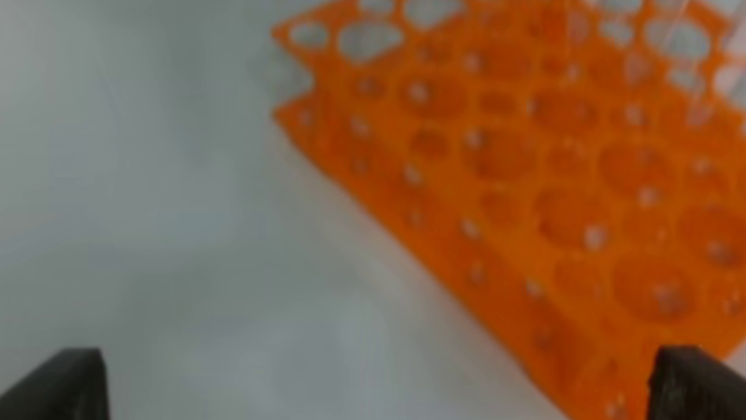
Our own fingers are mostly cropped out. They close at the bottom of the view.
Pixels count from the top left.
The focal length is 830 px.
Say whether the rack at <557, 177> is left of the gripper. no
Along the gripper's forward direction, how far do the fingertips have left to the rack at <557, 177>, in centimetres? 19.2
